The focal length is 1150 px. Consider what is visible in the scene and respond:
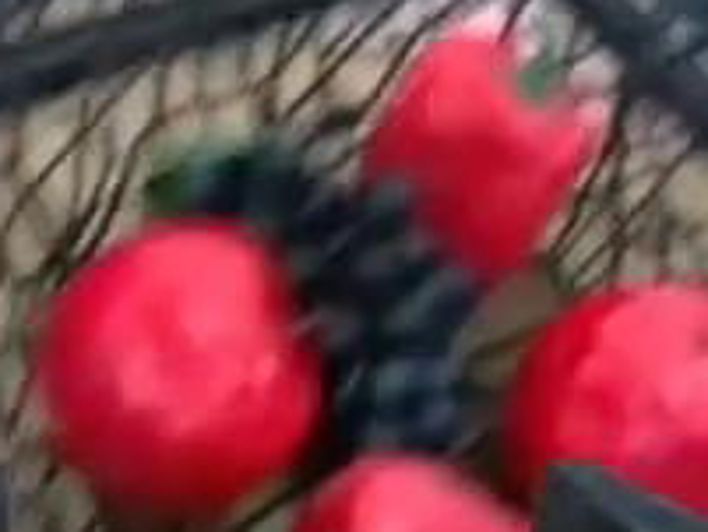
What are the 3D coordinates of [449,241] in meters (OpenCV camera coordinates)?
(0.029, -0.008, 0.379)

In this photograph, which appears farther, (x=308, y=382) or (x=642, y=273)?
(x=642, y=273)

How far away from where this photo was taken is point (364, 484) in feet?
0.980

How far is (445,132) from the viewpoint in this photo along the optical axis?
372mm

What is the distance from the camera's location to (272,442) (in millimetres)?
310

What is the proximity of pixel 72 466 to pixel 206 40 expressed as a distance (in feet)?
0.723

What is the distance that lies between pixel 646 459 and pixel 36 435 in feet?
0.578

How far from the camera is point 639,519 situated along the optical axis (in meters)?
0.094

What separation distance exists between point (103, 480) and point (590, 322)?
5.84 inches

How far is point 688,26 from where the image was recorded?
1.387 feet

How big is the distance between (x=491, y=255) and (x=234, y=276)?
100 mm

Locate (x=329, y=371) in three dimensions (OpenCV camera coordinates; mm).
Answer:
(-8, 32, 341)

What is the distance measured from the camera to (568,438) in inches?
13.27

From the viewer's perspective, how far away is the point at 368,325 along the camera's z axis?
35.1 cm

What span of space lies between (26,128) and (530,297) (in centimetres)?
20.1

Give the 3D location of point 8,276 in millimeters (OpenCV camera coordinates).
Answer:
(-122, 4, 389)

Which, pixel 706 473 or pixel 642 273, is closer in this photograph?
pixel 706 473

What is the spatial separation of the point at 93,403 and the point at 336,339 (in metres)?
0.078

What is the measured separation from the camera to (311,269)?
35.4cm

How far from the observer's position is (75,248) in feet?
1.301
